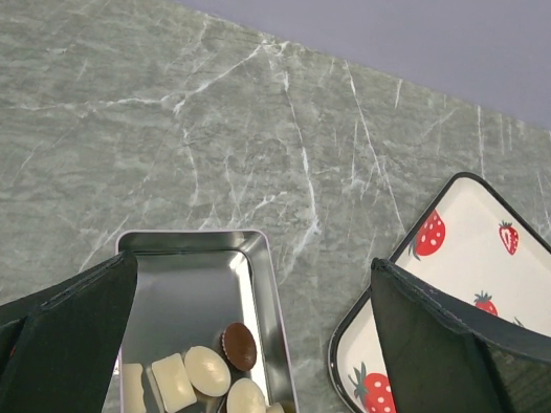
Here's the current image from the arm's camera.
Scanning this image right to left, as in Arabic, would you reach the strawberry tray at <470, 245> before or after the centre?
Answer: Before.
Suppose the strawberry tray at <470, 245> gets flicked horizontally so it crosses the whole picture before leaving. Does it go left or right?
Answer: Left.
